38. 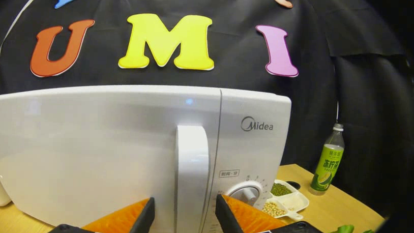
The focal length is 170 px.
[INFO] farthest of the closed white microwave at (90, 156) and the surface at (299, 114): the surface at (299, 114)
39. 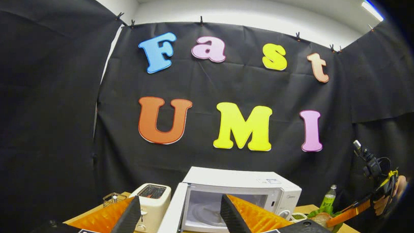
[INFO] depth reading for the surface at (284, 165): 80.4 cm
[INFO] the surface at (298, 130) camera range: 84.8 cm
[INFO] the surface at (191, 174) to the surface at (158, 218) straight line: 21.3 cm
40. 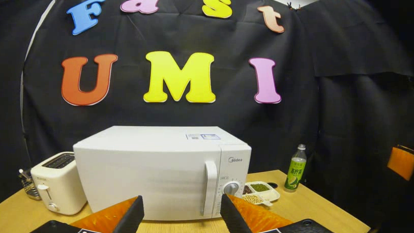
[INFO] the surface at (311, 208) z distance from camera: 38.3 cm
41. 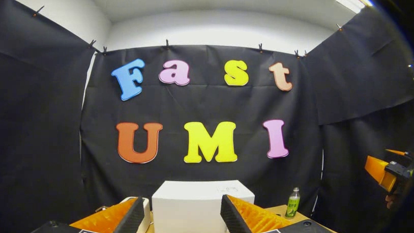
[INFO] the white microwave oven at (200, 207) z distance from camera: 51.0 cm
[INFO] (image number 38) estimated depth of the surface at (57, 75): 38.6 cm
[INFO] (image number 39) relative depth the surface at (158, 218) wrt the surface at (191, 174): -16.0 cm
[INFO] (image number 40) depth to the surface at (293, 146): 84.2 cm
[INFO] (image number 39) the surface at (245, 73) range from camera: 95.2 cm
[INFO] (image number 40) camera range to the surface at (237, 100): 75.6 cm
